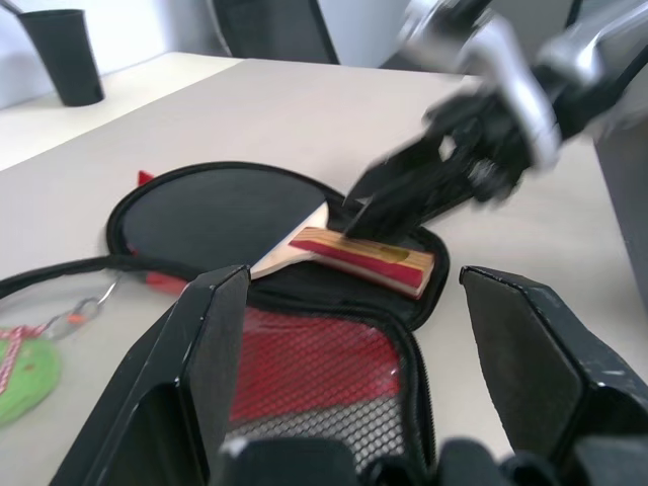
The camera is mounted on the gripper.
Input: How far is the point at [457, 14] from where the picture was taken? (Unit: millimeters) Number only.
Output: 202
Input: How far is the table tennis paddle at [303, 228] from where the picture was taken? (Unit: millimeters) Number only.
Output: 303
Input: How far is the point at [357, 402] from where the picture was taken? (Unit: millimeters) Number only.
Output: 191
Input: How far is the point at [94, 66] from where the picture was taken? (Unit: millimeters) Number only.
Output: 600
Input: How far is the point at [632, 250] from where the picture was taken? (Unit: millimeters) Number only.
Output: 279
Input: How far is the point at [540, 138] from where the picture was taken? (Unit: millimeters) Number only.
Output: 203
